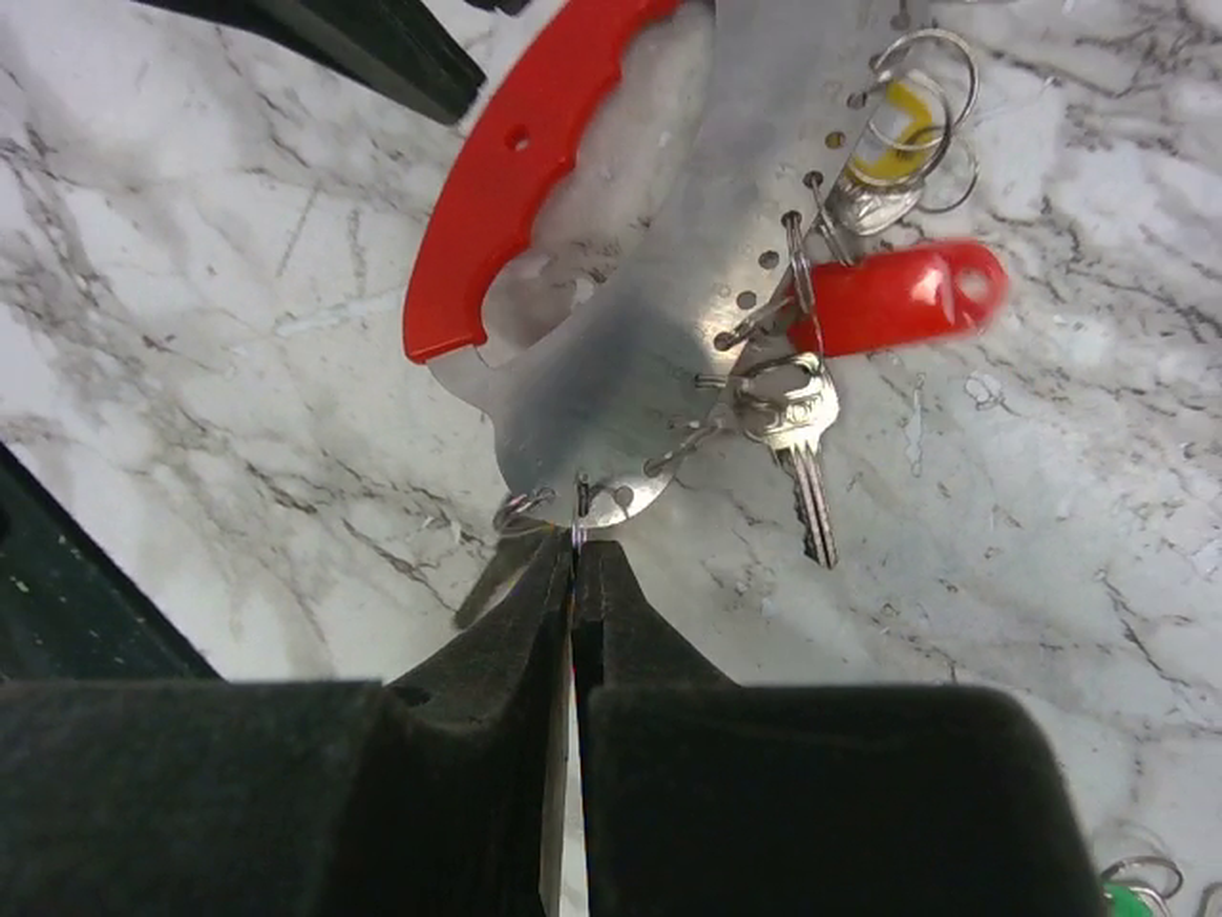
(1) To protect a centred gripper from the silver key seen at [812, 459], on which side should a bumper pad go, right or left? Answer in JSON.
Solution: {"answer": "right"}
(2) Cropping in from just one edge, from which edge, top or bottom, would the silver key seen at [812, 459] survive longer than the red tag seen at [890, 304]? Answer in JSON.
Solution: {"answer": "top"}
